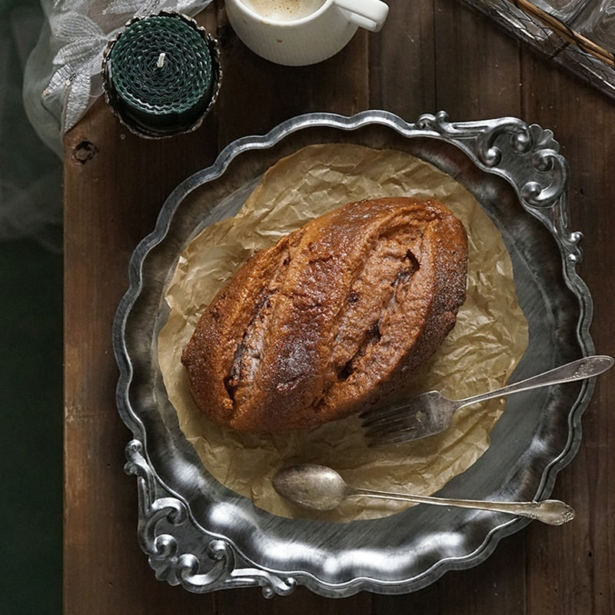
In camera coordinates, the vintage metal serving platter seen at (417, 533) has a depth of 29.0 in.
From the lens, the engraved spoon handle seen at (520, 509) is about 28.4 in away.
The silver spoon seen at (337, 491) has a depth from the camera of 28.3 in.
